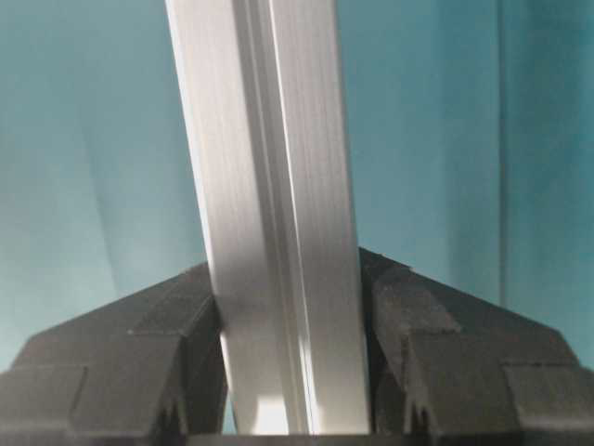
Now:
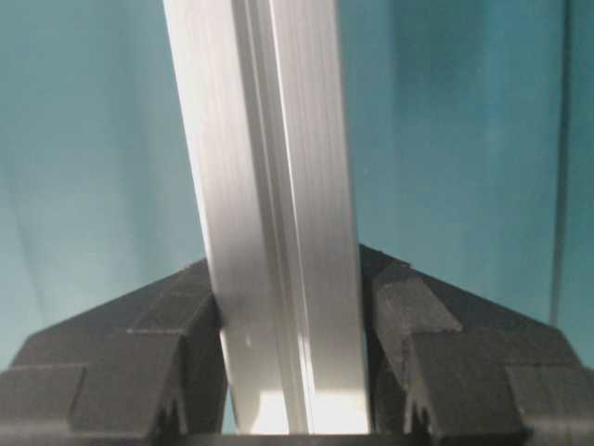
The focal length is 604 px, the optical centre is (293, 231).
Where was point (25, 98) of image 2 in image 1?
[108, 101]
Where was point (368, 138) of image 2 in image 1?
[351, 129]
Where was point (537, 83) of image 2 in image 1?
[471, 87]
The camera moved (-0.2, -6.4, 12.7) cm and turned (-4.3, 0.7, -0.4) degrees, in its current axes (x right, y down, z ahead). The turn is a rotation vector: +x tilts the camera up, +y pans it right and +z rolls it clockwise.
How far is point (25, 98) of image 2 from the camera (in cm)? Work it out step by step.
Same point in image 1: (108, 101)
Lens distortion: small
With the camera's turn undone = (108, 101) rotated by (4.3, -0.7, 0.4) degrees = (97, 51)
Disparity in x = 97 - 25 = 72 px
Pixels from centre = 97 - 293 = -196 px
Depth = (focal length · move right - pixels from centre · move ahead) / disparity = (604 · (-0.2) - (-196) · 12.7) / 72 = (-120.8 - (-2489.2)) / 72 = 2368.4 / 72 = 32.9 cm
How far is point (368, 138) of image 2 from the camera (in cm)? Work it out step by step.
Same point in image 1: (351, 129)
Lens distortion: small
With the camera's turn undone = (351, 129) rotated by (4.3, -0.7, 0.4) degrees = (345, 82)
Disparity in y = 82 - 138 = -56 px
Pixels from centre = 82 - 231 = -149 px
Depth = (focal length · move down - pixels from centre · move ahead) / disparity = (604 · (-6.4) - (-149) · 12.7) / (-56) = (-3865.6 - (-1892.3)) / (-56) = -1973.3 / (-56) = 35.2 cm
